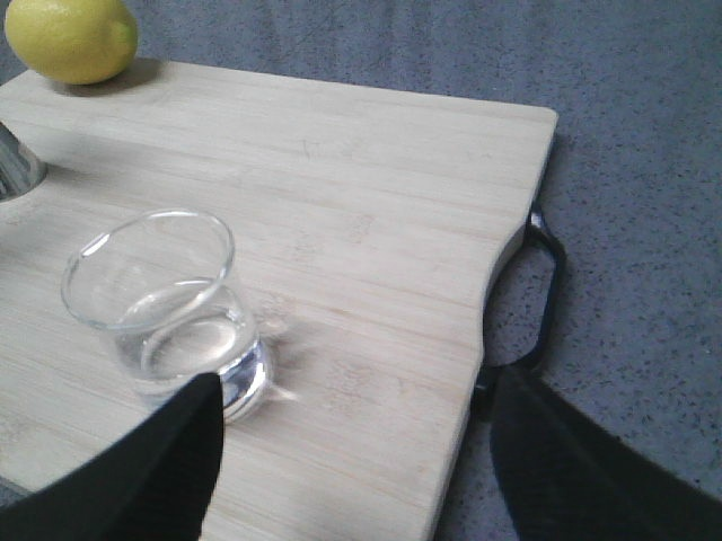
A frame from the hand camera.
- Checking alignment with the lemon located at (x=79, y=42): does the arm go left or right? Use a full sentence.
- The lemon located at (x=79, y=42) is positioned to the gripper's left.
- How far forward of the tool tip is the lemon located at (x=79, y=42), along the tool axis? In cm, please. Use a full sentence.
- The forward distance from the fingertips along the gripper's pointing direction to the lemon located at (x=79, y=42) is 27.1 centimeters.
- Based on the wrist camera, what up or down move of the end effector aligns it with the lemon located at (x=79, y=42)? In cm, please. Use a full sentence.
- In the gripper's frame, the lemon located at (x=79, y=42) sits relative to its pointing line, up or down, at 7.5 centimeters up.
